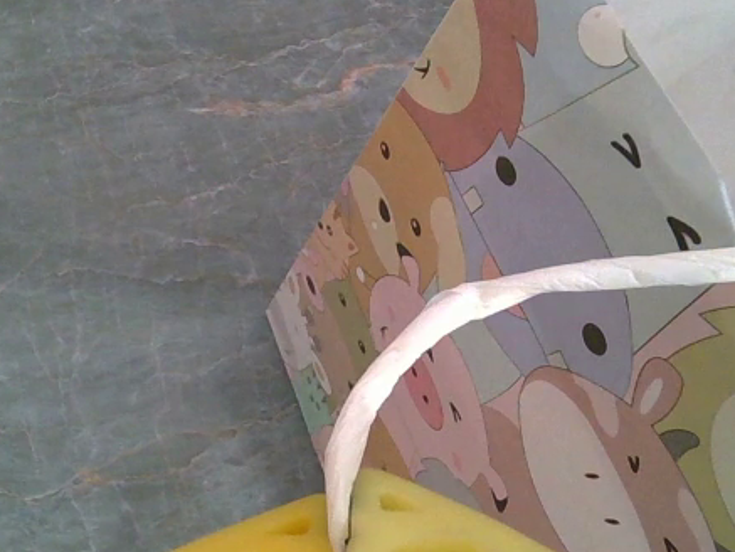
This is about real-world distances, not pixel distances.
The distance of point [609, 519] from point [587, 441] is about 0.017 metres.
From the look of it, point [199, 273] is 0.341 metres from the camera.
Point [609, 519] is at a depth of 0.144 metres.
